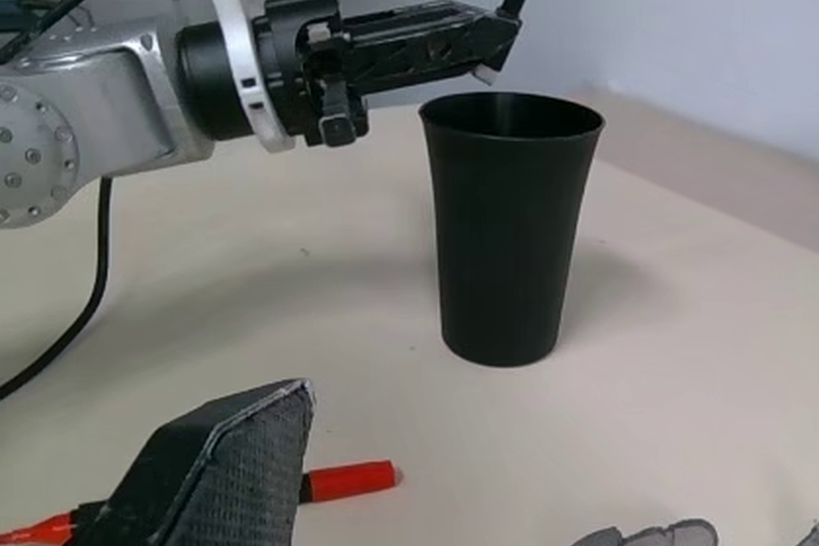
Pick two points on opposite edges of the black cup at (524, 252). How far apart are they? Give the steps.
Actual size ≈ 12.9 cm
Opposite edges: (509, 95), (535, 360)
Apparent size = √((535 − 509)² + (360 − 95)²) = 266 px
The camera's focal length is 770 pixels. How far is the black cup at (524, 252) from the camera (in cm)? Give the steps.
Distance = focal length × actual size / apparent size = 770 × 12.9 / 266 = 37.3 cm
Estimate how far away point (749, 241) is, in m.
0.554
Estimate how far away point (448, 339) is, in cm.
39.2
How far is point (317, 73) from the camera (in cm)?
30.8
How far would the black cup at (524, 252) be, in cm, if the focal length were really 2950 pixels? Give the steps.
Distance = focal length × actual size / apparent size = 2950 × 12.9 / 266 = 143.1 cm
